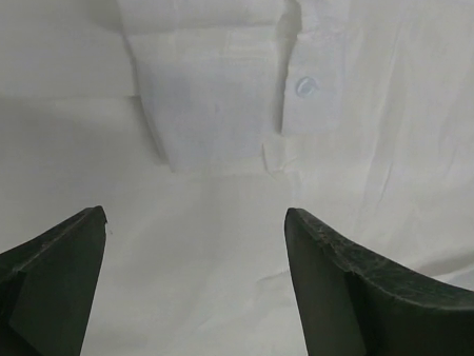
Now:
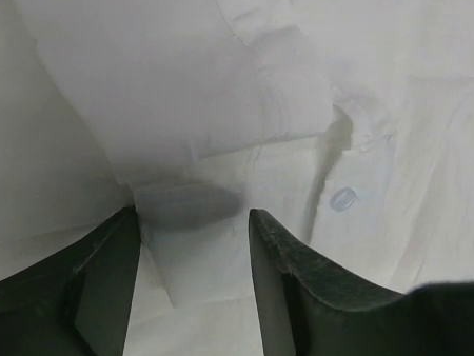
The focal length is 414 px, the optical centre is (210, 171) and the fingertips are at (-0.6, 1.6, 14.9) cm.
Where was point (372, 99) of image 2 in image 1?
out of view
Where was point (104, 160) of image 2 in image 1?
[121, 35]
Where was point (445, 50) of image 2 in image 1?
out of view
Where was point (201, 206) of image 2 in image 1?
[188, 80]
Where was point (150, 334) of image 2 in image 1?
[151, 200]
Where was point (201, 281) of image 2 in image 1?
[194, 147]
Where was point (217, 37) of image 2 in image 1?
out of view
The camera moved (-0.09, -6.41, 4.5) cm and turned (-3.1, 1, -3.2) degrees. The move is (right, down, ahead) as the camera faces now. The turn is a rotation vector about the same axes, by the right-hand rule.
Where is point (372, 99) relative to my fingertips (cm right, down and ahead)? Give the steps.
In image 1: out of view, so can't triangulate
Depth: about 17.0 cm
Right of the camera = (x - centre x) * depth / focal length = (372 - 210) * 17.0 / 414 = 6.7 cm
Down from the camera = (y - centre y) * depth / focal length = (99 - 171) * 17.0 / 414 = -3.0 cm
Offset = (right, down, depth) - fingertips = (6.7, -3.0, 17.0) - (-0.6, 1.6, 14.9) = (7.3, -4.6, 2.1) cm
Would the fingertips close on that exact spot? no
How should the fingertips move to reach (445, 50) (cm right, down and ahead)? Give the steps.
In image 1: out of view, so can't triangulate
Depth: about 17.6 cm
Right of the camera = (x - centre x) * depth / focal length = (445 - 210) * 17.6 / 414 = 10.0 cm
Down from the camera = (y - centre y) * depth / focal length = (50 - 171) * 17.6 / 414 = -5.1 cm
Offset = (right, down, depth) - fingertips = (10.0, -5.1, 17.6) - (-0.6, 1.6, 14.9) = (10.6, -6.7, 2.7) cm
Would the fingertips close on that exact spot? no
